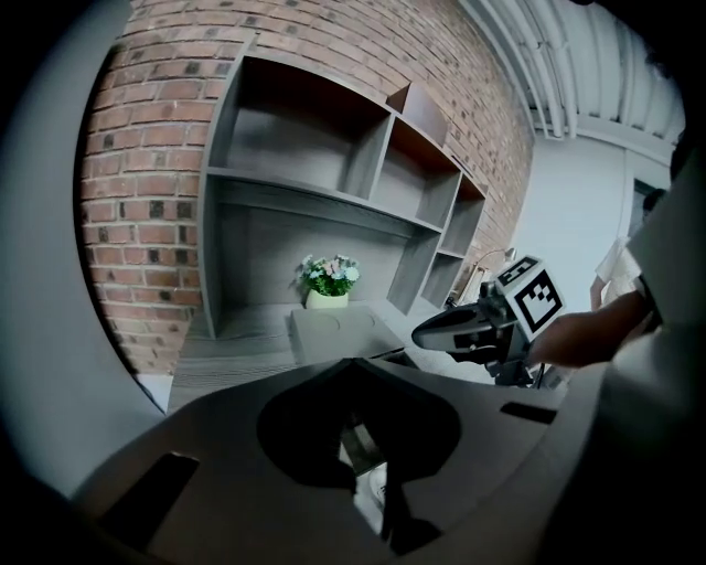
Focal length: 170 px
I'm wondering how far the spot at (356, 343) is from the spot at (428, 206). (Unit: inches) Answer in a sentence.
The distance of the spot at (428, 206) from the spot at (356, 343) is about 20.2 inches.
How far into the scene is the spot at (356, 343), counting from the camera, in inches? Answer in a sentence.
The distance from the camera to the spot at (356, 343) is 14.2 inches.
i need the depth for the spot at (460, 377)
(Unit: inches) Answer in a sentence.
From the lens, the spot at (460, 377) is about 14.9 inches away.
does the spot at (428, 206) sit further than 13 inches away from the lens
Yep
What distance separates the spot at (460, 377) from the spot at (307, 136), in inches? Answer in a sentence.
The actual distance between the spot at (460, 377) and the spot at (307, 136) is close to 29.4 inches.
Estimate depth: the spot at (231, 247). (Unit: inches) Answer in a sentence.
Measured from the camera, the spot at (231, 247) is 14.1 inches away.
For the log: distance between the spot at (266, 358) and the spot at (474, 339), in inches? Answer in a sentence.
A straight line from the spot at (266, 358) to the spot at (474, 339) would be 14.4 inches long.
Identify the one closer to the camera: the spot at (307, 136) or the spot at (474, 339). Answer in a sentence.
When the spot at (307, 136) and the spot at (474, 339) are compared by distance to the camera, the closer is the spot at (474, 339).
